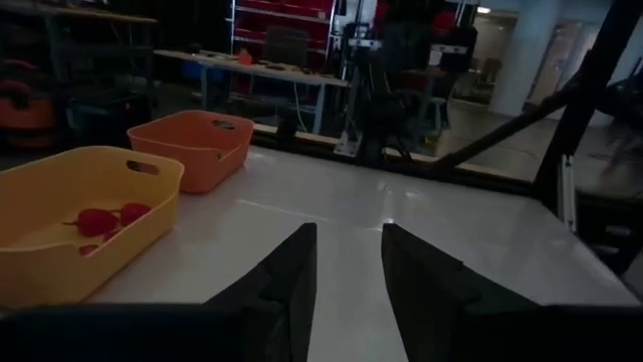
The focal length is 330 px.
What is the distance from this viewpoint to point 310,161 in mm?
710

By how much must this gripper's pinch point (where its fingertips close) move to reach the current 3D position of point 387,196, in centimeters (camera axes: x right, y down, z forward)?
(10.7, 0.4, 49.1)

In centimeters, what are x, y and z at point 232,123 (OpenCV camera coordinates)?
(-17.8, -11.9, 63.5)

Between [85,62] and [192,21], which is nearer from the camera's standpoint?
[85,62]

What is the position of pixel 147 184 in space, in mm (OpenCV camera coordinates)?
(-233, 1, 427)

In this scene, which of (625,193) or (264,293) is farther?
(625,193)

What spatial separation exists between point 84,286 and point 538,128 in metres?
0.778

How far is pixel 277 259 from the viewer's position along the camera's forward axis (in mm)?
77

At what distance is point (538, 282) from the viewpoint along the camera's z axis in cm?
42.4

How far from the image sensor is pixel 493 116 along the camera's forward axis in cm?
392.4

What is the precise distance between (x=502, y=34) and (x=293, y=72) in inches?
100.04

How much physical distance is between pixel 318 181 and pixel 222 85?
3.338 metres

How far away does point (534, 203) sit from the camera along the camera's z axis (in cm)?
66.5

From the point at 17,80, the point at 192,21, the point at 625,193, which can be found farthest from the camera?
the point at 192,21

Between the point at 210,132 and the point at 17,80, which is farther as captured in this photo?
the point at 17,80

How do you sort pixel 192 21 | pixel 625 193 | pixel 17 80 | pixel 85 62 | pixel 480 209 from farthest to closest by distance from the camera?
pixel 192 21 → pixel 85 62 → pixel 17 80 → pixel 625 193 → pixel 480 209

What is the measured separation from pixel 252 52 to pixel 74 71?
1.689 metres

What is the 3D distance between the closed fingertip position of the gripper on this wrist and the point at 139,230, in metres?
0.311

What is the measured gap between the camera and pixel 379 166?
0.712m

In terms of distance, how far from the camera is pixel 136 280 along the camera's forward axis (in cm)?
33.8

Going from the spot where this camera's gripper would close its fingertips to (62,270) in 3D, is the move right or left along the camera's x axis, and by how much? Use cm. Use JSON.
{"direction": "left", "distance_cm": 22.5}

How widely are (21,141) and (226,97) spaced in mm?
1849

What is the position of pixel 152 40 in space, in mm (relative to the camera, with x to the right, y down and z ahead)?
(-1737, -1450, 3261)

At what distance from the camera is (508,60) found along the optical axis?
373.0cm

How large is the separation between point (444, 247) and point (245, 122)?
1.380 feet

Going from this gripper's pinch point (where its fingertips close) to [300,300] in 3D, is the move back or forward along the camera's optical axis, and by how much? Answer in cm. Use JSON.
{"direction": "back", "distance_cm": 3.8}

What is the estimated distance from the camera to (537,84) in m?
3.732
